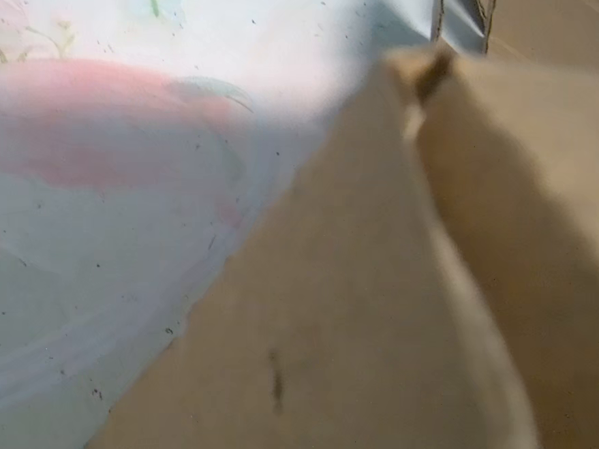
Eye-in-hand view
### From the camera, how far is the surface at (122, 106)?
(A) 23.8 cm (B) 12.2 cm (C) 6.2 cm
(A) 23.8 cm

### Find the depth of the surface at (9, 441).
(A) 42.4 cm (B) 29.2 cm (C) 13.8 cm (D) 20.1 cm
(C) 13.8 cm

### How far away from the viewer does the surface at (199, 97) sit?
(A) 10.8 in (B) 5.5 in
(A) 10.8 in

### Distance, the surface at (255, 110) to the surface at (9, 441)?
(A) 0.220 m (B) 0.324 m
(A) 0.220 m

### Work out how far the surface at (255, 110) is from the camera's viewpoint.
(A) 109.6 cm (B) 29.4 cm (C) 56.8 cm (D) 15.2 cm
(B) 29.4 cm

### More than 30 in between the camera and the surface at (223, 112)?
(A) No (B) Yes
(A) No

